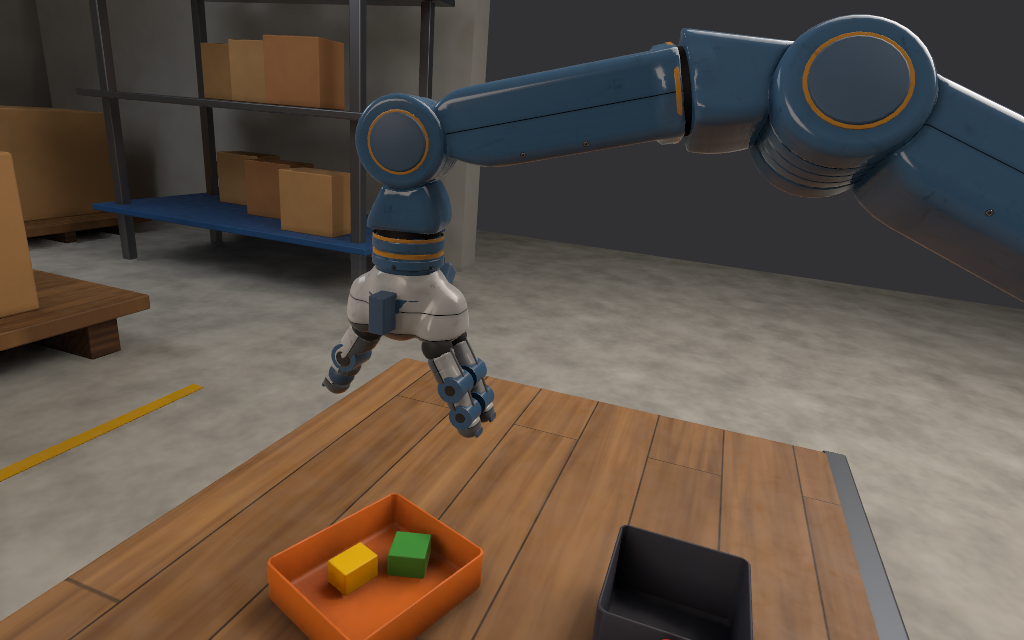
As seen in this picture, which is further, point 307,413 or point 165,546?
point 307,413

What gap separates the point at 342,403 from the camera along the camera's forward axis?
1.086 metres

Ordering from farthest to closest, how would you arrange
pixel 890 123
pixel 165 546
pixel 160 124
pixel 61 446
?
pixel 160 124, pixel 61 446, pixel 165 546, pixel 890 123

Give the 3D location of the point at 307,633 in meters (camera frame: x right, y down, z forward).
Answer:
(-0.207, 0.317, 0.596)

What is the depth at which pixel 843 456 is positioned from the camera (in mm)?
1047

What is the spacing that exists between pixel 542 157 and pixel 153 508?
209.8 centimetres

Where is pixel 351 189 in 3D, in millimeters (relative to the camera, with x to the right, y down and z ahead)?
(-1068, -869, 3923)

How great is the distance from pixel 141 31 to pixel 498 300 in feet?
15.122

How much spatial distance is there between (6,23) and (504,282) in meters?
5.957

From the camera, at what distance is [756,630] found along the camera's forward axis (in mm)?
658

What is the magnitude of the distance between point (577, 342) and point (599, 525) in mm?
3029

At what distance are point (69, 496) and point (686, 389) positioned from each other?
2768 millimetres

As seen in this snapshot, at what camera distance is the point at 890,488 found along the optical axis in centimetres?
245.2

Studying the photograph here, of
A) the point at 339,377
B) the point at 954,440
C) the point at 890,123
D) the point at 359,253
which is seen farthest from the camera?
the point at 359,253

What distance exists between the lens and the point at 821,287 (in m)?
5.900

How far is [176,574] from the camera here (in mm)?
667

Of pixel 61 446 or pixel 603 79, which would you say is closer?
pixel 603 79

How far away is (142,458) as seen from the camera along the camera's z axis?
2232 mm

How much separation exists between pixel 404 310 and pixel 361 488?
46.4 centimetres

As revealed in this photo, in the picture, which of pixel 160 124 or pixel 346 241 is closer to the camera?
pixel 346 241

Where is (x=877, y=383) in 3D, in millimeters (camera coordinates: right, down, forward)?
(2208, 384, 3560)

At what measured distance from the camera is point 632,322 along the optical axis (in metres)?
4.317

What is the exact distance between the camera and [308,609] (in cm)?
58.4
